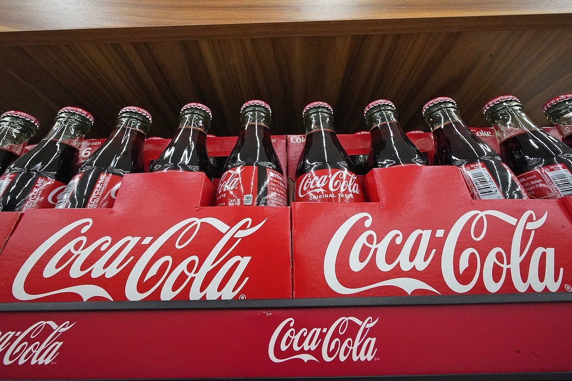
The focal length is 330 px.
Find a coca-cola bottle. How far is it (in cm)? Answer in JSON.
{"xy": [253, 164], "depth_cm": 28.8}
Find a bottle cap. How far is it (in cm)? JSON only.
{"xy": [498, 101], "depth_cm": 33.4}
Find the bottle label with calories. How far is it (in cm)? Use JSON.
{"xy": [250, 188], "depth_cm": 25.0}
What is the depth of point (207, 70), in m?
0.35
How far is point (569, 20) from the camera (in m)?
0.29
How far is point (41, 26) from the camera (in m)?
0.29
